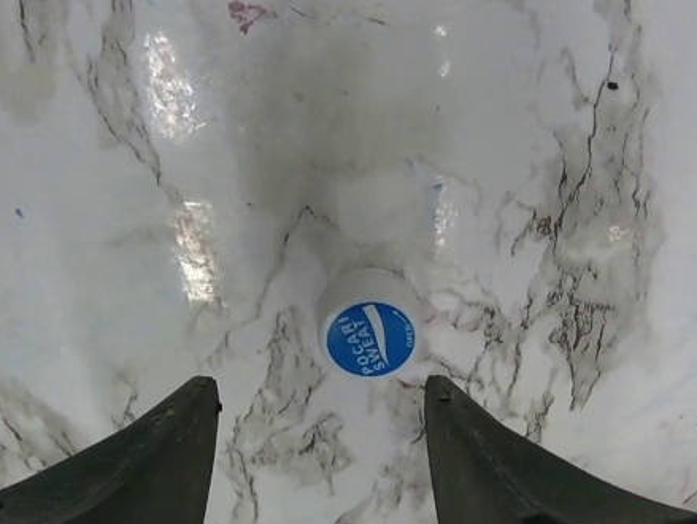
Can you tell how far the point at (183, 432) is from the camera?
About 11.5 centimetres.
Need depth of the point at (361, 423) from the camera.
I'd say 20.3 centimetres.
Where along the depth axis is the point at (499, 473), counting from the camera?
Depth: 8.4 centimetres.
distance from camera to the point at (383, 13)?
Estimated at 15.2 centimetres.
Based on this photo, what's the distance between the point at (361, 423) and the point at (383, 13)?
Estimated: 12.3 centimetres.
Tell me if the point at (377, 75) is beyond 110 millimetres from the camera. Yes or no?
Yes
